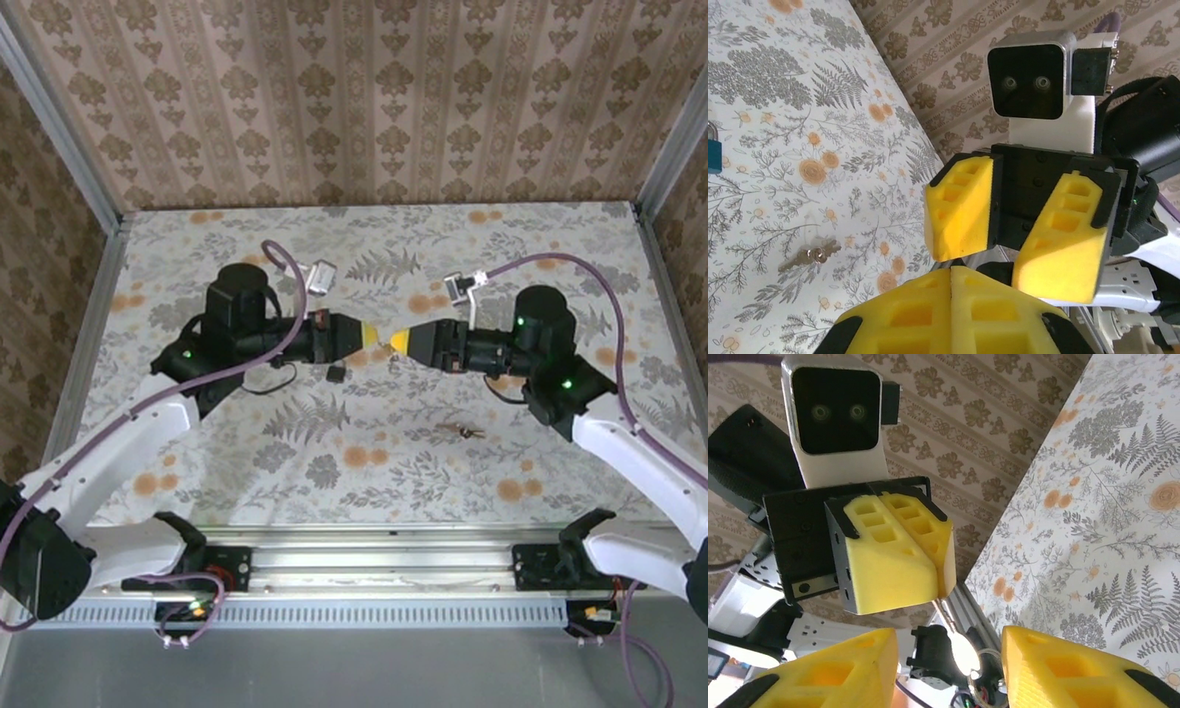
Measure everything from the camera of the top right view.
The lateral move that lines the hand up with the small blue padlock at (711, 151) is 25.2 cm left.
